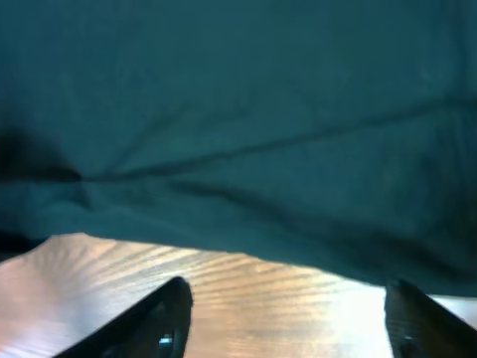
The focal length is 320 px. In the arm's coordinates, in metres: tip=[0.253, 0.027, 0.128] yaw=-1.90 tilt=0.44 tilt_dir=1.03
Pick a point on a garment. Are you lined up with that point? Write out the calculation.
Garment: at (288, 130)
Where the gripper would land: (375, 167)
Gap right in the image ~ -0.064 m
Gap up in the image ~ 0.018 m
Image right, in the arm's axes = (cos(yaw), sin(yaw)) = (cos(-1.90), sin(-1.90)) = (-0.323, -0.946)
Image up, in the arm's axes = (-sin(yaw), cos(yaw)) = (0.946, -0.323)
Move = gap right * image right + gap up * image up = -0.064 * (-0.323, -0.946) + 0.018 * (0.946, -0.323) = (0.038, 0.055) m
Target = tip + move = (0.253, 0.027) + (0.038, 0.055) = (0.291, 0.082) m
Length of the move = sqrt(0.038**2 + 0.055**2) = 0.067 m
Lined up (within 0.02 m)? 0.067 >= 0.02, so no
